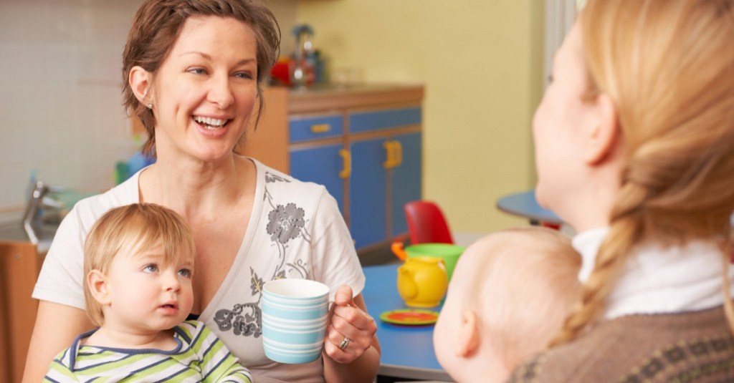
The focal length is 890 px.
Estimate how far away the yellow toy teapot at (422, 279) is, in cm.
204.5
